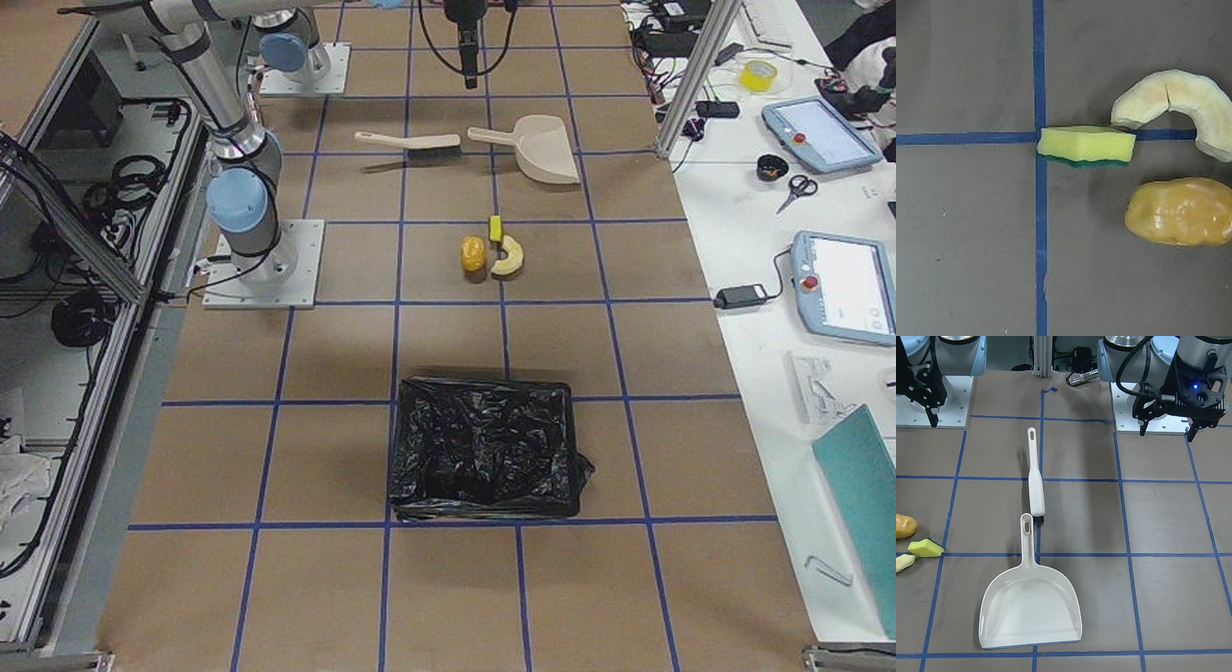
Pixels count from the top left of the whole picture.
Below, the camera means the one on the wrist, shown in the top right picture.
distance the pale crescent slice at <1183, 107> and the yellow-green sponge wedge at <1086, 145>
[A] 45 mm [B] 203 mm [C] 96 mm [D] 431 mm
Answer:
C
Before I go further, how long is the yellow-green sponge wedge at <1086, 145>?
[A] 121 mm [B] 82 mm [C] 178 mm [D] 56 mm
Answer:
B
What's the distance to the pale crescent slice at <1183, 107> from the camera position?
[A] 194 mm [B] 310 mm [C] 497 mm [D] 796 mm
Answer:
C
